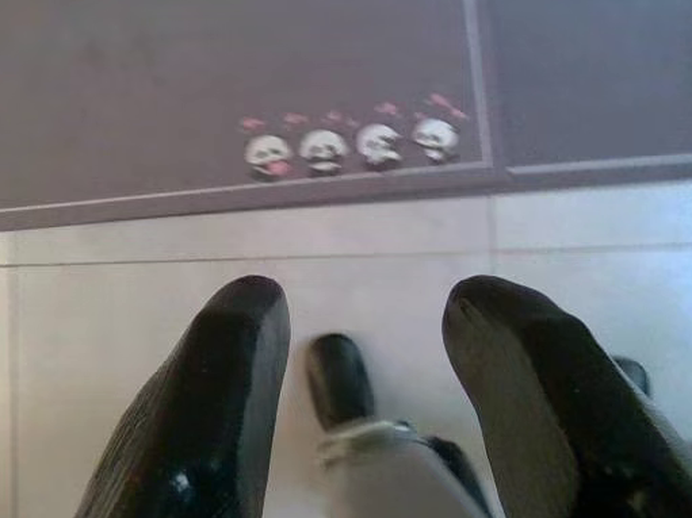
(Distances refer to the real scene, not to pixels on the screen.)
The direct distance between pixel column 106, row 76 and pixel column 320, row 240 works out to 29.6 cm.
The direct distance between pixel column 351, row 388 and pixel column 687, row 375 works out to 39.0 cm.
The direct distance between pixel column 668, row 236 and pixel column 176, row 168 works out to 56.5 cm.
Looking through the camera, pixel column 668, row 236 is about 63.8 cm away.
The estimated depth of pixel column 351, row 388 from the camera is 59.1 cm.
The camera's distance to pixel column 176, row 168 comes out to 60.0 cm.
Pixel column 320, row 240 is at a depth of 61.4 cm.
The range from the camera to pixel column 152, row 126 is 59.8 cm.
